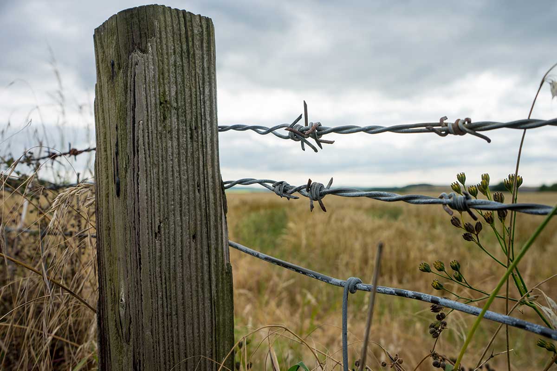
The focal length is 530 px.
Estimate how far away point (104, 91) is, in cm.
36.6
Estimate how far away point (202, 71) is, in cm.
34.7
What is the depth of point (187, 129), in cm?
34.3
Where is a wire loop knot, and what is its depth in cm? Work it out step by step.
Position in the image: (456, 128)
Edges: (426, 126), (490, 139)
Apparent size = sqrt((490 - 426)^2 + (139 - 126)^2) = 65 px
True size: about 4.0 cm
Depth = focal length * true size / apparent size = 530 * 4.0 / 65 = 32.6 cm
